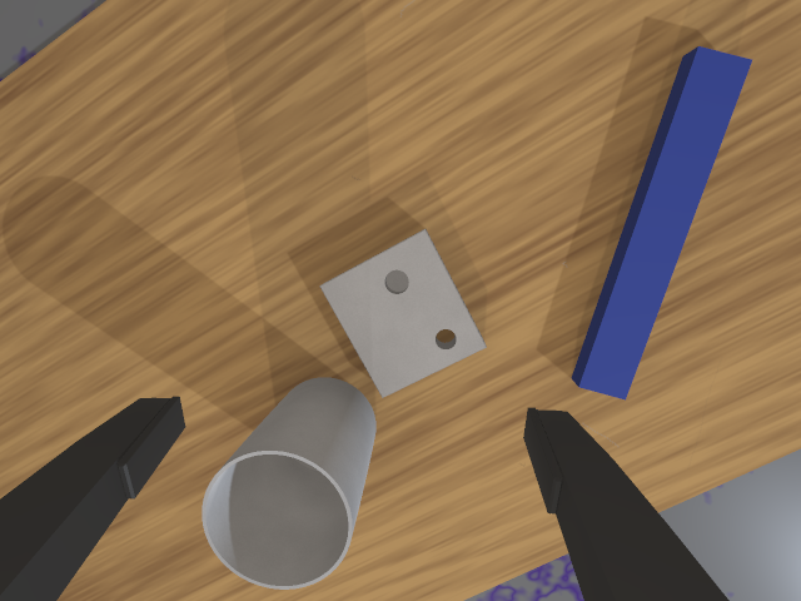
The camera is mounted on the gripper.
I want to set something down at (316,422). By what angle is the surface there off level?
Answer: ~89 deg
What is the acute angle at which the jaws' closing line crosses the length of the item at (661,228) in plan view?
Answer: ~77 deg
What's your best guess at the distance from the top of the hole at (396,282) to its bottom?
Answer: ~0.7 cm
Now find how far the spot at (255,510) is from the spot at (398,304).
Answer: ~11.6 cm
